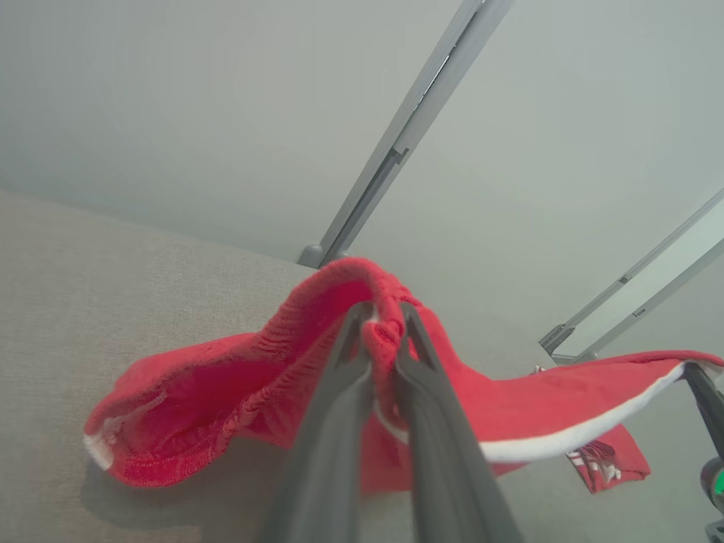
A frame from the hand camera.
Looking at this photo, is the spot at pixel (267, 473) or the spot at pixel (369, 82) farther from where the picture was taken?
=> The spot at pixel (369, 82)
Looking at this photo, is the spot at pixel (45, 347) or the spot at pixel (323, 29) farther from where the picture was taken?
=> The spot at pixel (323, 29)
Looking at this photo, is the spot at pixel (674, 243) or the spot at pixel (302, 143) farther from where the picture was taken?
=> The spot at pixel (674, 243)
